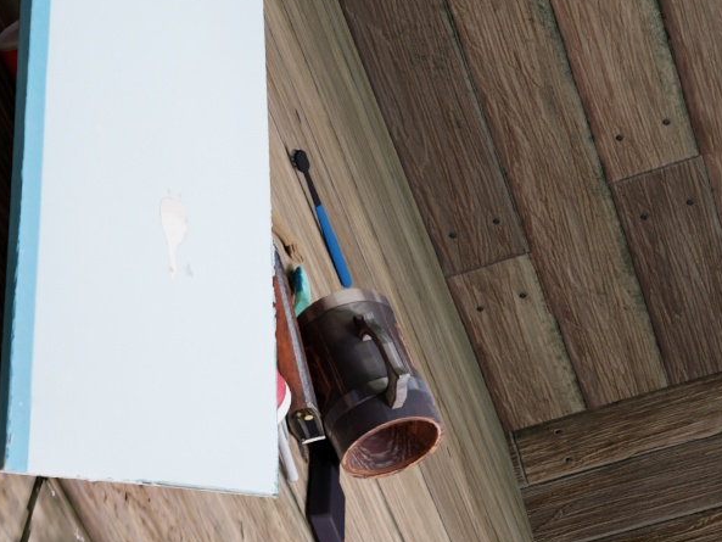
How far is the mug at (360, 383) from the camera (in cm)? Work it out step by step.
Edge pixels: (327, 295), (403, 470)
Physical size across the line of sight ≈ 13.3 cm
Size in pixels = √((403 − 327)² + (470 − 295)²) = 191 px
Focal length ≈ 1120 px
Depth = focal length × physical size / size in pixels = 1120 × 13.3 / 191 = 78.0 cm
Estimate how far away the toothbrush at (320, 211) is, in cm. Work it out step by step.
Edge pixels: (295, 148), (351, 288)
Physical size across the line of sight ≈ 15.7 cm
Size in pixels = √((351 − 295)² + (288 − 148)²) = 151 px
Depth = focal length × physical size / size in pixels = 1120 × 15.7 / 151 = 116.5 cm
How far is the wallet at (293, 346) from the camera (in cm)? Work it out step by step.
Edge pixels: (275, 249), (316, 441)
Physical size across the line of sight ≈ 13.3 cm
Size in pixels = √((316 − 275)² + (441 − 249)²) = 196 px
Depth = focal length × physical size / size in pixels = 1120 × 13.3 / 196 = 76.0 cm
